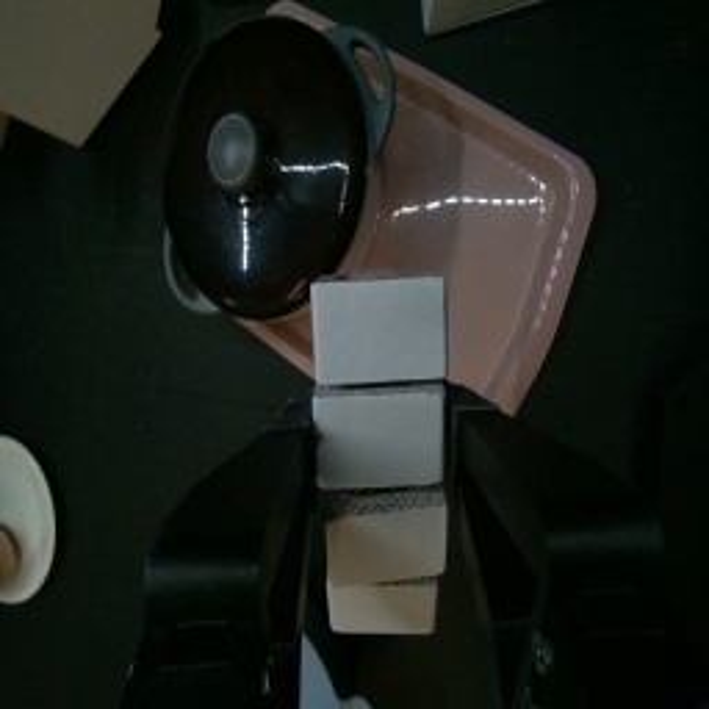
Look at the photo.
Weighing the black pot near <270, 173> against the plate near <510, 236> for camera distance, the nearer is the black pot.
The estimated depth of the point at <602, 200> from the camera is 224 mm.
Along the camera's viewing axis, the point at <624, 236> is 222 mm out.
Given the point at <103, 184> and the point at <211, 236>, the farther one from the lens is the point at <103, 184>.
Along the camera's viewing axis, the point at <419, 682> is 278 mm out.
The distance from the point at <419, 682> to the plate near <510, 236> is 215 mm.
